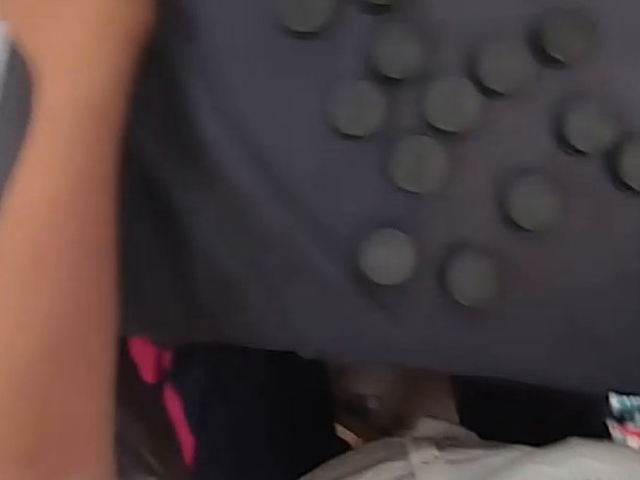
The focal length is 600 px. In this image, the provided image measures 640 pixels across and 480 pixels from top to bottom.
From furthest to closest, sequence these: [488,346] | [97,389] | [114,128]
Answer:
[488,346]
[114,128]
[97,389]

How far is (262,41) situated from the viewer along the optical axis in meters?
0.362

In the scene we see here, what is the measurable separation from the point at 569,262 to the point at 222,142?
221mm

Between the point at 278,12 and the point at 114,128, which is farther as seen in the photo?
the point at 278,12

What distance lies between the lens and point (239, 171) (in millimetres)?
362

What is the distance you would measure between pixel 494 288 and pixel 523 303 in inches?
0.76

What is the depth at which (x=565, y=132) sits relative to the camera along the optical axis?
365mm

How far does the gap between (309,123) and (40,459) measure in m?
0.225

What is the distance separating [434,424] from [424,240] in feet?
0.586

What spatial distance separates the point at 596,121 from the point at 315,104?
17.2 cm

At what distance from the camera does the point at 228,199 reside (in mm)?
361

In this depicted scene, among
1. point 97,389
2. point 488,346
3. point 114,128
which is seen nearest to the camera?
point 97,389

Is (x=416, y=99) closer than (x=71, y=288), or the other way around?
(x=71, y=288)

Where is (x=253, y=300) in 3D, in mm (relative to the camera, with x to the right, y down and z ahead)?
(-40, 36, 360)

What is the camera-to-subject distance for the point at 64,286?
0.287m

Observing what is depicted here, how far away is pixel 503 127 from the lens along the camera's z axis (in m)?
0.364

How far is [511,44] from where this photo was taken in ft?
1.219

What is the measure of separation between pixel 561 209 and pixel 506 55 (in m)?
0.100

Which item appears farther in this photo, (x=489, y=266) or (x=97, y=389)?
(x=489, y=266)

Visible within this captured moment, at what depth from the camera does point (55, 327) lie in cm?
27.8

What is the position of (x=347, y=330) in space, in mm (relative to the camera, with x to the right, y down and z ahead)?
(16, 54, 358)

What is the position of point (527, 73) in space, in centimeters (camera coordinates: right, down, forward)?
(12.8, -10.2, 36.9)

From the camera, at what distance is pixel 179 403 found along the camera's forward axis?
0.444 metres
